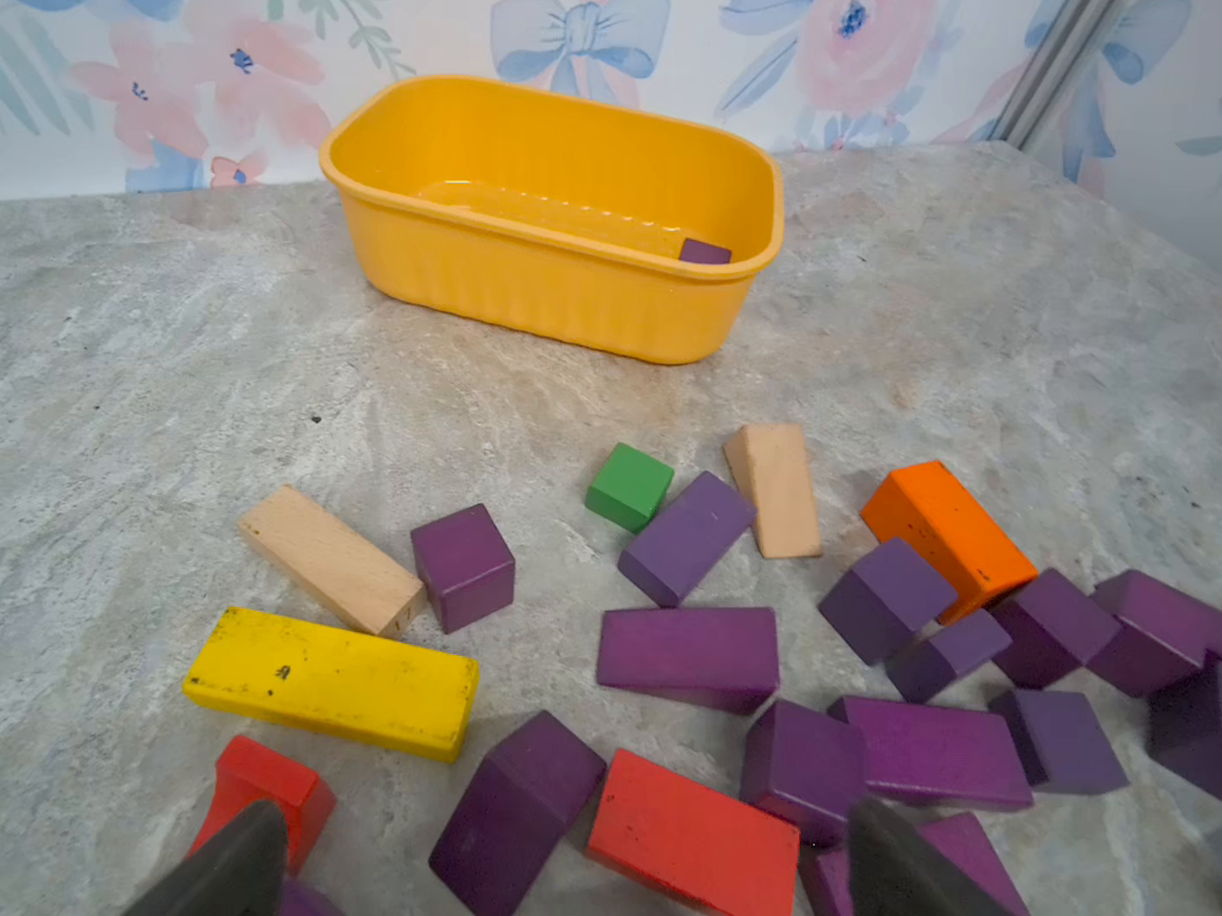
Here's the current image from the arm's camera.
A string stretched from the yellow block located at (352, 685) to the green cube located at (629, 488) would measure 0.130 m.
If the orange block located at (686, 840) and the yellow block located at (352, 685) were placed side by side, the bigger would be the yellow block.
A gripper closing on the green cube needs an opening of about 0.029 m.
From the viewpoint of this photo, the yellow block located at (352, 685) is 0.190 m away.
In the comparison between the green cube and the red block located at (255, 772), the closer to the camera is the red block.
